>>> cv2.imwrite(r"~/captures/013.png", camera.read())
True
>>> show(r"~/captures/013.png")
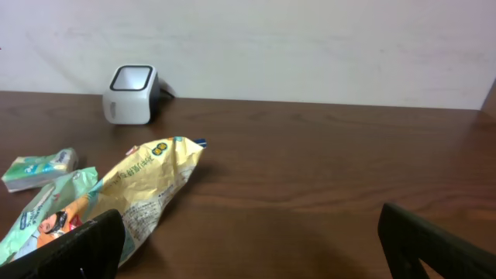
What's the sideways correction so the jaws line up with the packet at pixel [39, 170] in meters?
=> left 0.268
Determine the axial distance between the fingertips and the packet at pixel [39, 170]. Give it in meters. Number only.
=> 0.201
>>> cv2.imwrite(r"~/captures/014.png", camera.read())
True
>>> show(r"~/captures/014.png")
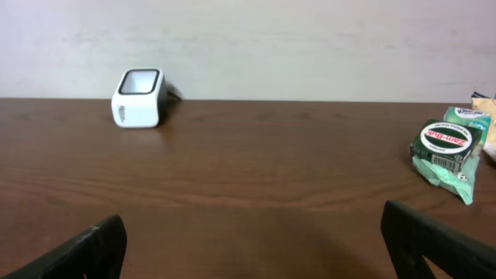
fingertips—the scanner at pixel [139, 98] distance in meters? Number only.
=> 0.439
